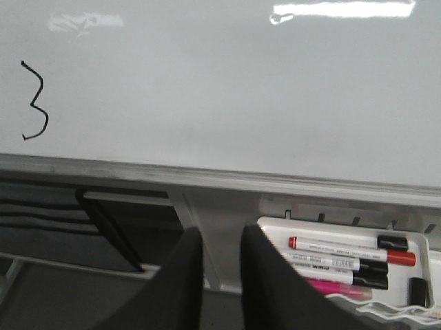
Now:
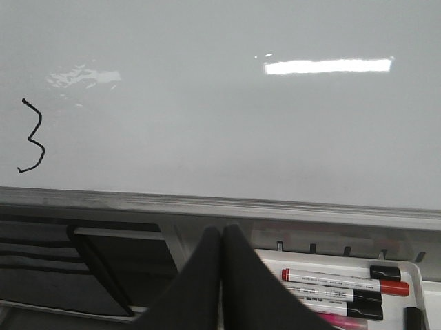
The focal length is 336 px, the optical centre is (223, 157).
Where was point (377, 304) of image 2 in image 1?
[382, 274]
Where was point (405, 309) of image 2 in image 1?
[410, 279]
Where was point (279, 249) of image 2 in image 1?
[287, 217]
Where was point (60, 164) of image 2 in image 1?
[65, 132]
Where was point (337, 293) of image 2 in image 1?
[343, 262]
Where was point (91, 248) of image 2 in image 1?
[101, 211]
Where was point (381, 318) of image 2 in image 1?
[386, 287]
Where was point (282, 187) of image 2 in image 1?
[294, 161]
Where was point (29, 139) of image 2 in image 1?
[32, 105]
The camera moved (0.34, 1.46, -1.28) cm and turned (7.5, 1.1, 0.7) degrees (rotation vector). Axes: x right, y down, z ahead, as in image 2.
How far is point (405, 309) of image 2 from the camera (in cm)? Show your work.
Match in image 1: (410, 279)
Lens distortion: small
Without the rotation = (410, 279) rotated by (-7.5, -1.1, -0.7) degrees = (414, 327)
Parallax in y = 327 - 309 = 18 px
Pixels from centre = 327 - 157 = 170 px
Depth = (focal length * move down - pixels from centre * move ahead) / parallax = (336 * 1.46 - 170 * (-1.28)) / 18 = (490.56 - (-217.6)) / 18 = 708.16 / 18 = 39.3 cm
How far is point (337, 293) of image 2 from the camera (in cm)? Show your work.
Match in image 1: (343, 262)
Lens distortion: small
Without the rotation = (343, 262) rotated by (-7.5, -1.1, -0.7) degrees = (343, 310)
Parallax in y = 310 - 293 = 17 px
Pixels from centre = 310 - 157 = 153 px
Depth = (focal length * move down - pixels from centre * move ahead) / parallax = (336 * 1.46 - 153 * (-1.28)) / 17 = (490.56 - (-195.84)) / 17 = 686.4 / 17 = 40.4 cm
